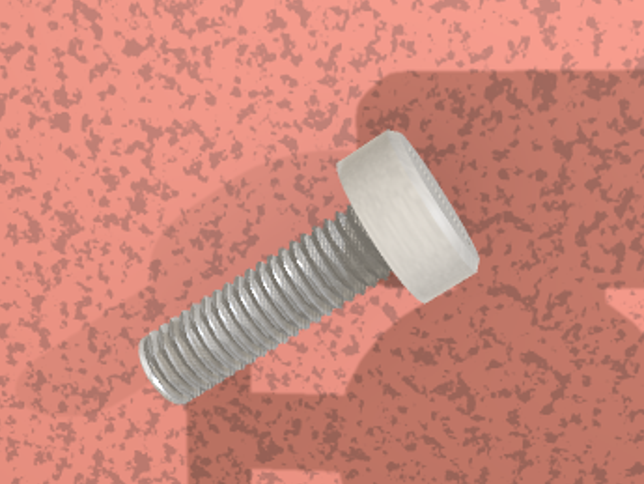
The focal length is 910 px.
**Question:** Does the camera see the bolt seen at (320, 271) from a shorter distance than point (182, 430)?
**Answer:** yes

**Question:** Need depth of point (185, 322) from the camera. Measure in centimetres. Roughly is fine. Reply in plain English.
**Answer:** Point (185, 322) sits 21 cm from the camera.

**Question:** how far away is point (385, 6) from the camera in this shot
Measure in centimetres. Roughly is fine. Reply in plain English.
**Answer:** From the viewpoint of this photo, point (385, 6) is 22 cm away.

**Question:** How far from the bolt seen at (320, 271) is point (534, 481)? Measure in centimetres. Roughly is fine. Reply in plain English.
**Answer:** The distance separating point (534, 481) and the bolt seen at (320, 271) is roughly 9 cm.

